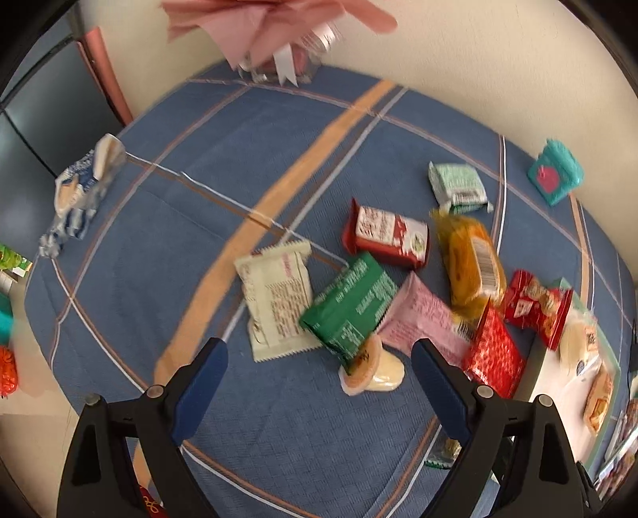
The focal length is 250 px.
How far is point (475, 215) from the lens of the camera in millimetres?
231

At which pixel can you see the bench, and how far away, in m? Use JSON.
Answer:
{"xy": [167, 222], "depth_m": 0.224}

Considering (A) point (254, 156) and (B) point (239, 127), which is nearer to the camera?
(A) point (254, 156)

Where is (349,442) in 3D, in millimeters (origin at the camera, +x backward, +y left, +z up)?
(-160, -25, -134)

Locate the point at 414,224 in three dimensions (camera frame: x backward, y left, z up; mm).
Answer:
(-200, -84, 43)

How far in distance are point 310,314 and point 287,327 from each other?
0.028m

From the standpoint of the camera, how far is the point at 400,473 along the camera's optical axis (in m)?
0.148

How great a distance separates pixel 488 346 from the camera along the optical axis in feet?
0.486

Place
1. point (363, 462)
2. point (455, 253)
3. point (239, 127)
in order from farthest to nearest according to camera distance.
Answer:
1. point (239, 127)
2. point (455, 253)
3. point (363, 462)

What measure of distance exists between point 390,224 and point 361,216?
2.7 centimetres

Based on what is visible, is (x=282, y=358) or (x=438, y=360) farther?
(x=282, y=358)

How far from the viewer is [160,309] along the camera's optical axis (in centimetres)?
19.3

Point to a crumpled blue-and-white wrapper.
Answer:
(79,191)

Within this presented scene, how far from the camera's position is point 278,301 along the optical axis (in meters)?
0.182

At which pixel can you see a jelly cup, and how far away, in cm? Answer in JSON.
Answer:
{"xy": [373, 370], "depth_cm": 14.6}

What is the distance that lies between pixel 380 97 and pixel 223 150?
0.256 m

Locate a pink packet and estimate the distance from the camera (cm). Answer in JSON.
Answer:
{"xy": [422, 318], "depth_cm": 16.2}

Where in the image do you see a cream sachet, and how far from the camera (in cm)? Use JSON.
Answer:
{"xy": [276, 303], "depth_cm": 18.1}

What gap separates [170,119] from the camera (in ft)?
0.973

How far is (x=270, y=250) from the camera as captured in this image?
19.6 centimetres

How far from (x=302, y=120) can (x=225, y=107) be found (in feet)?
0.453

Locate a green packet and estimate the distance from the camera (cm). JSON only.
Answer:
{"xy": [349, 308], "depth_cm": 16.5}

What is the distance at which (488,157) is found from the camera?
0.268 m
